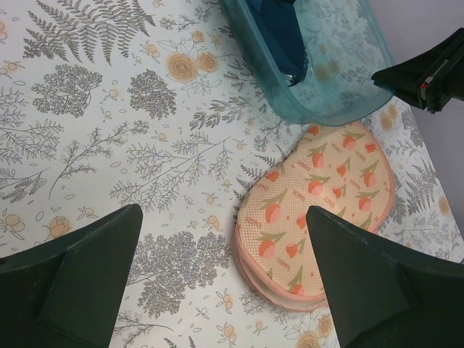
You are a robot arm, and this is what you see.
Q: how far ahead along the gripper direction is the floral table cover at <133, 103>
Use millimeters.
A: Estimated 194 mm.
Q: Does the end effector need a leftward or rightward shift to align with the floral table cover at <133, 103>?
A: Looks like left.
